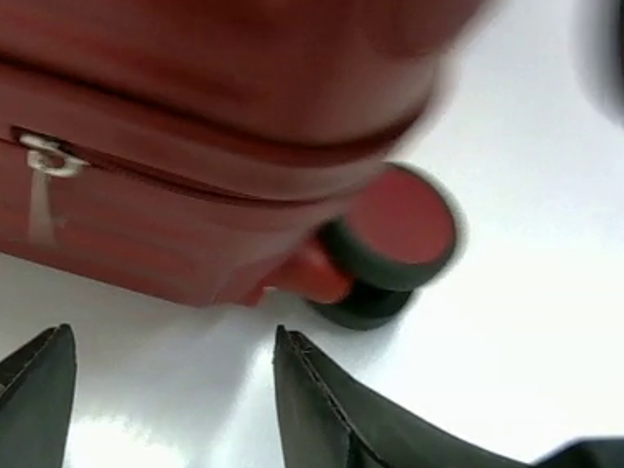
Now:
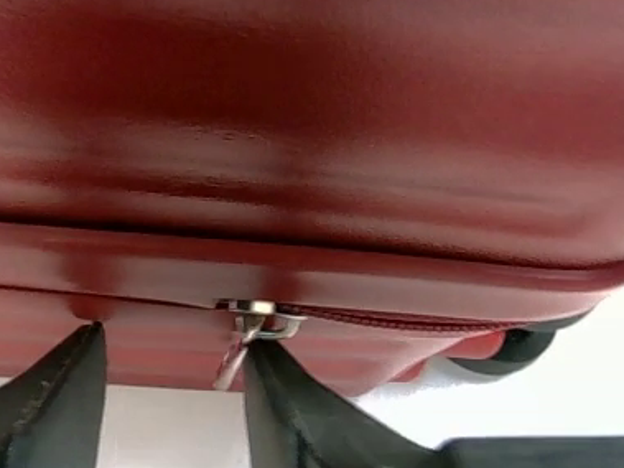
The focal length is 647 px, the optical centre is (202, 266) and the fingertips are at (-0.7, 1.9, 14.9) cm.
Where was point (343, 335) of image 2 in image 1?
[151, 214]
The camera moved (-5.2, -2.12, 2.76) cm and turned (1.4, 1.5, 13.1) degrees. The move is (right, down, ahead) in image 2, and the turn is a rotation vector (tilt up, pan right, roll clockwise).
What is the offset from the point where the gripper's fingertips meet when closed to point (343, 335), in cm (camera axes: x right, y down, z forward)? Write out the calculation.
In image 1: (151, 214)
Lens distortion: small
Corrected for the turn = (151, 214) rotated by (-1.4, -1.5, -13.1) degrees = (125, 244)
Parallax in x = 125 − 343 = -218 px
Pixels from centre = 125 − 202 = -77 px
Depth = (focal length × move right − pixels from centre × move ahead) / parallax = (647 × (-5.2) − (-77) × 2.76) / (-218) = (-3364.4 − (-212.52)) / (-218) = -3151.88 / (-218) = 14.5 cm
Right of the camera = (x − centre x) × depth / focal length = (343 − 202) × 14.5 / 647 = 3.2 cm
Down from the camera = (y − centre y) × depth / focal length = (335 − 266) × 14.5 / 647 = 1.5 cm
From the fingertips = (right, down, depth) − fingertips = (3.2, 1.5, 14.5) − (-0.7, 1.9, 14.9) = (3.9, -0.4, -0.4) cm
Between the fingers? maybe
